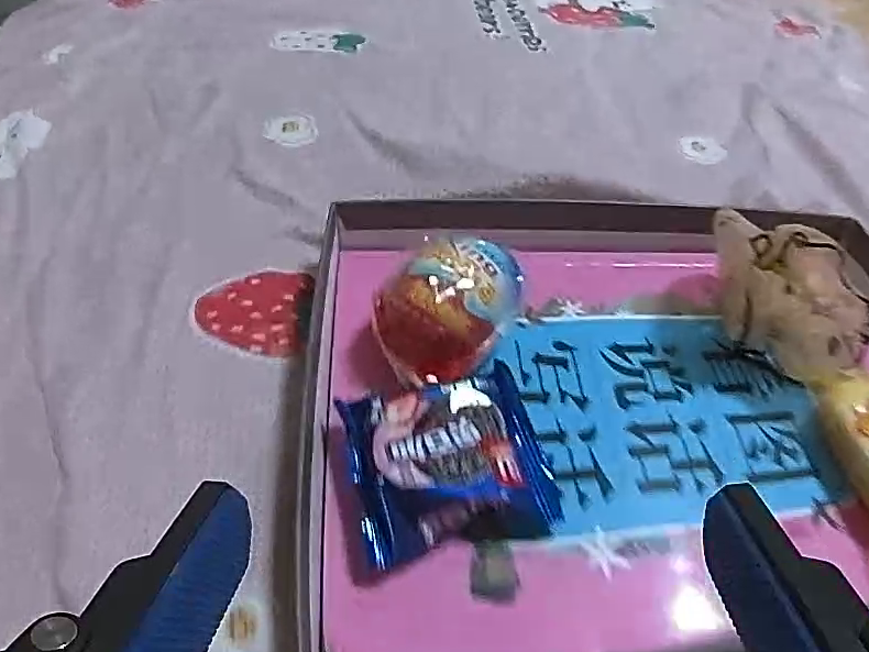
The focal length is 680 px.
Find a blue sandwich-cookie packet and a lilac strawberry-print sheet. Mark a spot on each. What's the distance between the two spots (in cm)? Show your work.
Blue sandwich-cookie packet: pixel (441, 461), depth: about 23.6 cm
Lilac strawberry-print sheet: pixel (32, 327), depth: about 28.2 cm
Difference in the image plane: about 21.3 cm
Depth difference = 28.2 - 23.6 = 4.6 cm
Straight-line distance = sqrt(difference in the image plane^2 + depth difference^2) = sqrt(21.3^2 + 4.6^2) = 21.8 cm
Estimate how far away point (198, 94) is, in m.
0.441
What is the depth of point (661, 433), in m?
0.281
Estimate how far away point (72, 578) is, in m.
0.202
